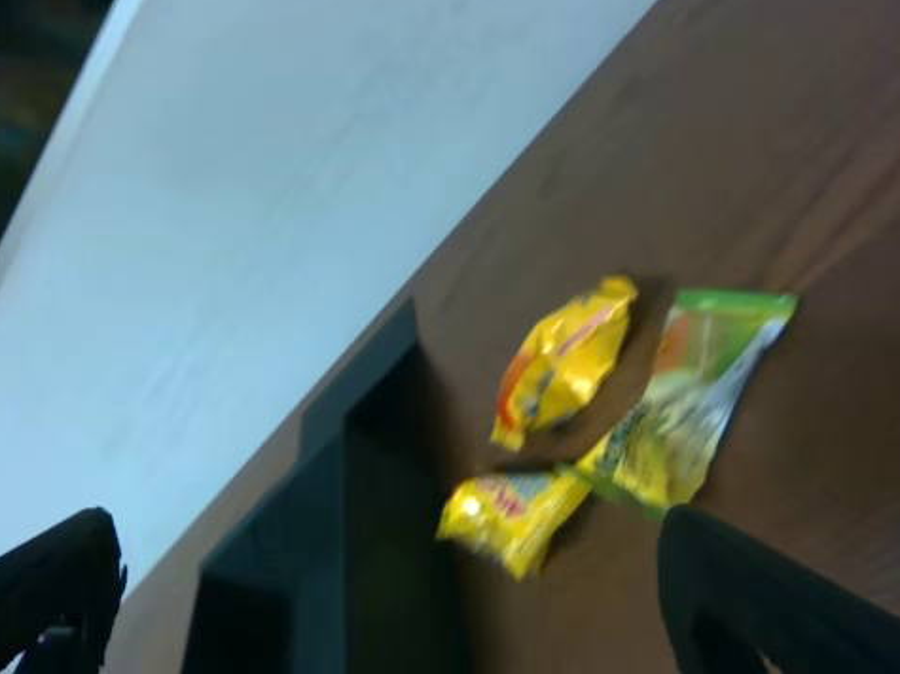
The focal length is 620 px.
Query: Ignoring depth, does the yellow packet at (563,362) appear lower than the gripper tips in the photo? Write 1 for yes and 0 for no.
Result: 0.
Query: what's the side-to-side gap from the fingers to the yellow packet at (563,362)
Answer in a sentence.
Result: The lateral move that lines the hand up with the yellow packet at (563,362) is 100 millimeters right.
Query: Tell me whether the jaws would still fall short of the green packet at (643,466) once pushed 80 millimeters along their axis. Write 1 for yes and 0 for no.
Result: 1
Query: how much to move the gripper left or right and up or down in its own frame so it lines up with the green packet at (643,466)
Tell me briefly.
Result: Shift 110 millimeters right and 87 millimeters down.
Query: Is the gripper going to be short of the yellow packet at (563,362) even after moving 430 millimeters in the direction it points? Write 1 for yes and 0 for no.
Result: 0
